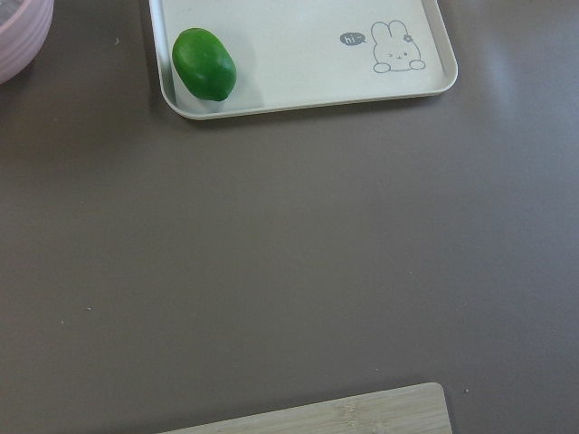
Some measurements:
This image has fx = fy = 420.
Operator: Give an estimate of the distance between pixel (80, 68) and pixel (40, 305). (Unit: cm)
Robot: About 21.9 cm apart.
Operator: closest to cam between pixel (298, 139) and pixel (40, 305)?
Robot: Looks like pixel (40, 305).
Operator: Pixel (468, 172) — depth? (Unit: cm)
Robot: It's about 43.2 cm away.
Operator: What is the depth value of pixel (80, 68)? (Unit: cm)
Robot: 39.6 cm.
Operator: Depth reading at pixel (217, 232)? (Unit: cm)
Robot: Roughly 37.7 cm.
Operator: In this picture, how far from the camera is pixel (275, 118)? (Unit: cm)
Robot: I'd say 41.4 cm.
